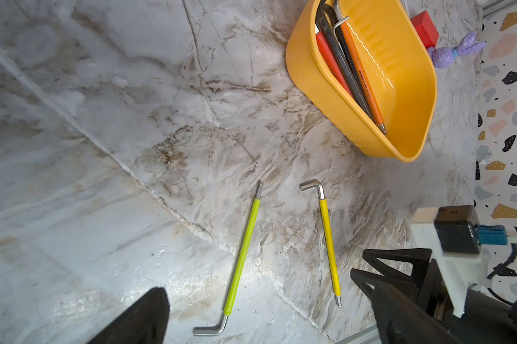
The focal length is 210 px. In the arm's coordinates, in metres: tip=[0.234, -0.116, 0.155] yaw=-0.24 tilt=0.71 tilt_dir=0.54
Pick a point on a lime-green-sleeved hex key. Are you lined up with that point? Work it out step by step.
Lime-green-sleeved hex key: at (201, 331)
Going straight down, the gripper lands at: (196, 229)
Gap right in the image ~ 0.005 m
Gap up in the image ~ -0.100 m
Image right, in the arm's axes = (cos(yaw), sin(yaw)) = (cos(-0.24), sin(-0.24)) = (0.971, -0.238)
Image up, in the arm's axes = (-sin(yaw), cos(yaw)) = (0.238, 0.971)
Move = gap right * image right + gap up * image up = 0.005 * (0.971, -0.238) + (-0.100) * (0.238, 0.971) = (-0.019, -0.098) m
Goal = tip + move = (0.234, -0.116) + (-0.019, -0.098) = (0.215, -0.214) m
Distance to move = sqrt((-0.019)**2 + (-0.098)**2) = 0.100 m
Lined up (within 0.02 m)? 0.100 >= 0.02, so no
